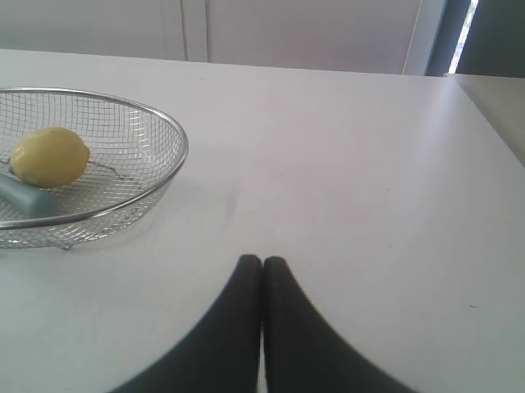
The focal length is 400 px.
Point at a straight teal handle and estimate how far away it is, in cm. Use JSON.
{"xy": [28, 198], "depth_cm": 35.8}
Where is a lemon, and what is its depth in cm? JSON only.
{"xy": [50, 157], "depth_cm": 37.3}
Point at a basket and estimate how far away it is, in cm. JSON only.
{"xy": [137, 145], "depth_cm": 43.4}
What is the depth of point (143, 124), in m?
0.427
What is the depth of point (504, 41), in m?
0.923
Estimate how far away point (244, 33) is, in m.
1.072
